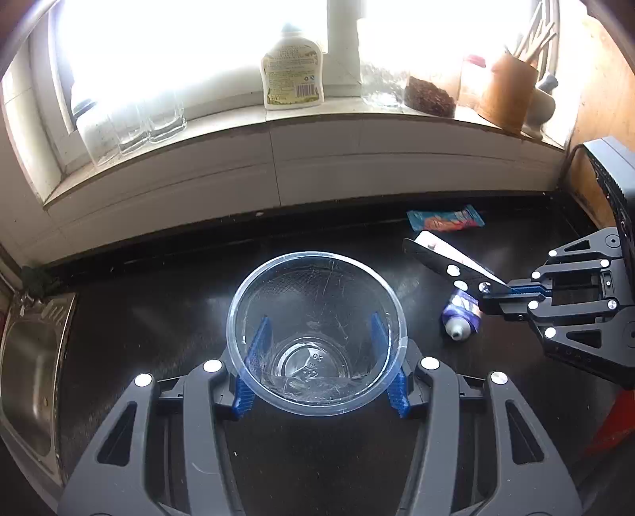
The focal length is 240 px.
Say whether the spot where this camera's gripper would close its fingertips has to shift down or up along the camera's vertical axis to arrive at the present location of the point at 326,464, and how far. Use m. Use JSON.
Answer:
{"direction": "down", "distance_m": 0.166}

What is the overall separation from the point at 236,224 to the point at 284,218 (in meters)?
0.072

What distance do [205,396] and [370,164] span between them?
1.086 feet

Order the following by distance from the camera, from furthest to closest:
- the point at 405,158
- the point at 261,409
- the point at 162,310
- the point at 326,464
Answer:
1. the point at 405,158
2. the point at 162,310
3. the point at 261,409
4. the point at 326,464

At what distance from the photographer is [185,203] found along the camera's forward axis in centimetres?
31.0

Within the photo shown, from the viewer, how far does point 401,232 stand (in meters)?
0.368

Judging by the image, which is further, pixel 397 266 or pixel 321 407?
pixel 397 266

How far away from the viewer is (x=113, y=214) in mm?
283

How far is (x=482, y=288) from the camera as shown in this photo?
166mm

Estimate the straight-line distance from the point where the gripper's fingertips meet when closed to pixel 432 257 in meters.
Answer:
0.103

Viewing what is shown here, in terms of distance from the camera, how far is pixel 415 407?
6.5cm

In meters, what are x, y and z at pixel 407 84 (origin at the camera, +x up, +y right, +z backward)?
(0.251, 0.129, -0.269)

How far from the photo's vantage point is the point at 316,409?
0.080 metres

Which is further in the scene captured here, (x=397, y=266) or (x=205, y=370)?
(x=397, y=266)

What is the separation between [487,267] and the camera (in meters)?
0.319

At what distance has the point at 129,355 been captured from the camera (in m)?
0.240

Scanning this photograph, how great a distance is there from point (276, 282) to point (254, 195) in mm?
249

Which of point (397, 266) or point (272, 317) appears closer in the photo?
point (272, 317)

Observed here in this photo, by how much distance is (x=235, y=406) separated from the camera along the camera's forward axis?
0.068 metres

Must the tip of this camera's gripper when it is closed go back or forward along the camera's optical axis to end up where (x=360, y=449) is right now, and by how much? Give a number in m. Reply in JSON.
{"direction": "forward", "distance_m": 0.053}

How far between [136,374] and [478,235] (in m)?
0.571

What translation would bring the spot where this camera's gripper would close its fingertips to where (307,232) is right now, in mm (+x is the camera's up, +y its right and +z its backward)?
(74, -16, -241)

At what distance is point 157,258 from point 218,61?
324mm

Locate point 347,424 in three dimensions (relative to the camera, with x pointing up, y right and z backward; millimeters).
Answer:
(-167, 29, -202)

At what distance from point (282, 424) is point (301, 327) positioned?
0.156m

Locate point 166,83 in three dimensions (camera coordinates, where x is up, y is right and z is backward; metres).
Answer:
(0.246, -0.213, -0.227)

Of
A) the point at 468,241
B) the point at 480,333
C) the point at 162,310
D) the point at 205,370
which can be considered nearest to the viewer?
the point at 205,370
